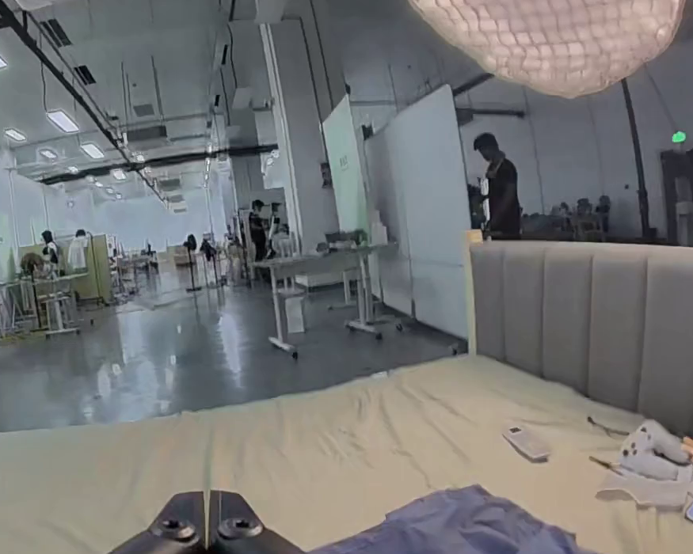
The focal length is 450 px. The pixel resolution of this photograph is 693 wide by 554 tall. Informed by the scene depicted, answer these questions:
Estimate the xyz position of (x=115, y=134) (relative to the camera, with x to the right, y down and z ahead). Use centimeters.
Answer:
(-382.0, -254.9, 678.4)

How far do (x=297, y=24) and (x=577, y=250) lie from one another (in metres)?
6.374

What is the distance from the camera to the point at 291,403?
1184 mm

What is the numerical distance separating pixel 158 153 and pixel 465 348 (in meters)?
6.261

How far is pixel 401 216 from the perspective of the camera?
13.492 ft

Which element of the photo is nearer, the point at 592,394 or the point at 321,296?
the point at 592,394

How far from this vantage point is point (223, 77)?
7.321 m

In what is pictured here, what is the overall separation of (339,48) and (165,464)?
7443 mm

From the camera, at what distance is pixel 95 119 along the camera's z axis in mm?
6310

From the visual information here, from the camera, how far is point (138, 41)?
648.5cm

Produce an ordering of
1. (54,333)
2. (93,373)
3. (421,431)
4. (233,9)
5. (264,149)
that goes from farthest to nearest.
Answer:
(264,149), (233,9), (54,333), (93,373), (421,431)

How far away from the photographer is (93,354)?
150.05 inches

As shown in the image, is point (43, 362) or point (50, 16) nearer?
point (43, 362)

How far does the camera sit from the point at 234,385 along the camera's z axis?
9.295 ft

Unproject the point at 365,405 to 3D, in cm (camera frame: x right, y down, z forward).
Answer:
(5.8, 32.4, 113.6)

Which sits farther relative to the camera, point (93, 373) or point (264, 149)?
point (264, 149)

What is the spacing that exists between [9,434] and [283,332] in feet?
9.909

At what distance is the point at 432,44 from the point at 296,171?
3854 mm

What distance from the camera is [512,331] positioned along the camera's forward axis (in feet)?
4.180

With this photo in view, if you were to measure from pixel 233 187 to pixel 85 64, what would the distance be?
3.645m

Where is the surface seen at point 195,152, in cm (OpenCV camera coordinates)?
(-251.4, -219.4, 730.0)

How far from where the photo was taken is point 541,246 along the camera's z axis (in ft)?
3.800

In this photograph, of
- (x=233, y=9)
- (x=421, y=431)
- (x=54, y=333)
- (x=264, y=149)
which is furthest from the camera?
(x=264, y=149)
